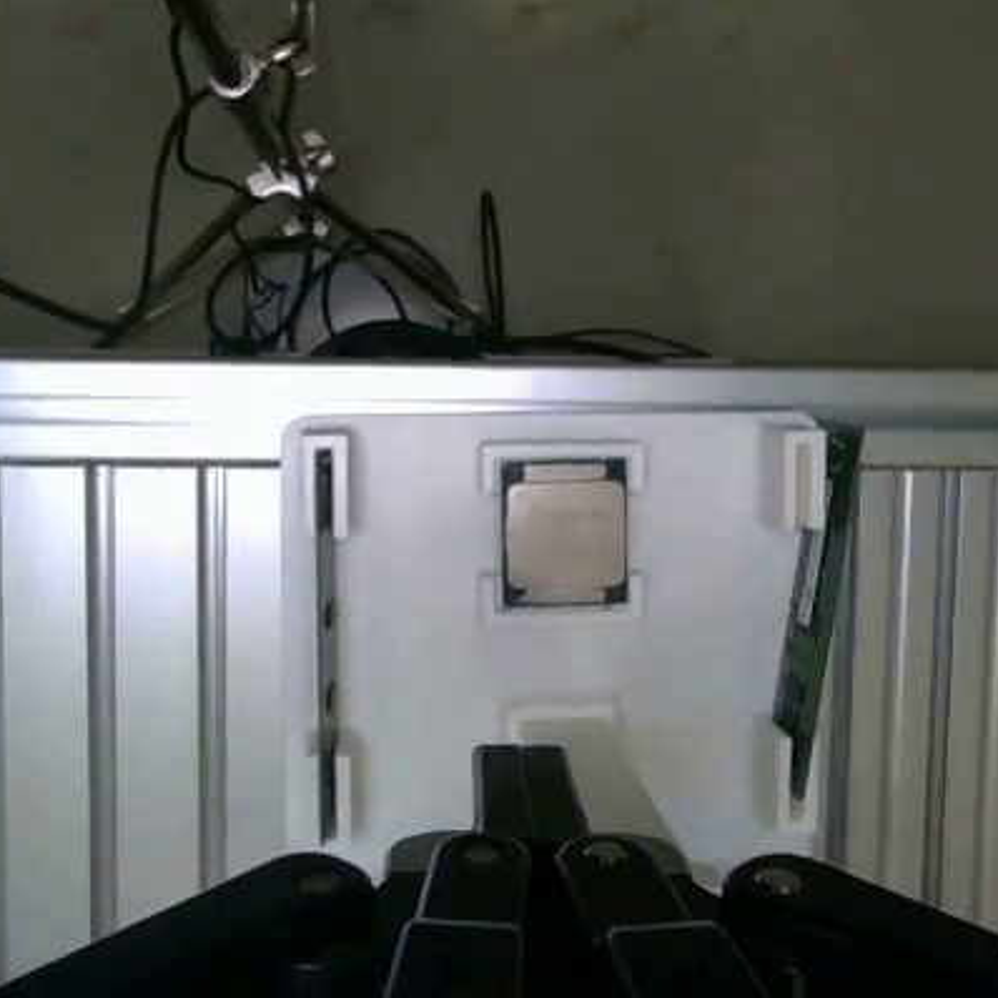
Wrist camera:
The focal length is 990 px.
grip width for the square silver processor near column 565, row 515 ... 4.3 centimeters.
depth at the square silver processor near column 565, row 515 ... 34.6 centimeters.
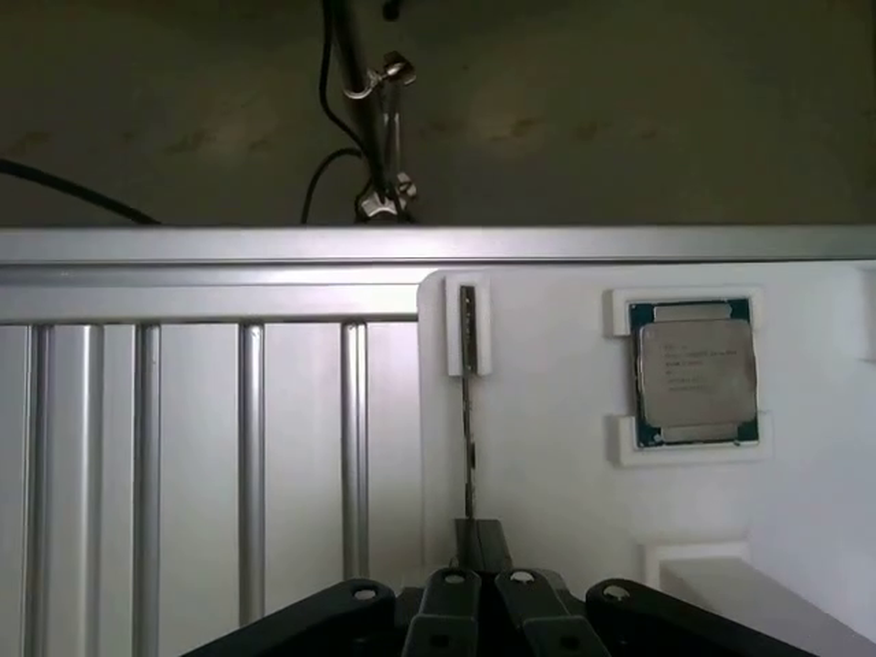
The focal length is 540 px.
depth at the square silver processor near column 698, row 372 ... 19.3 centimeters.
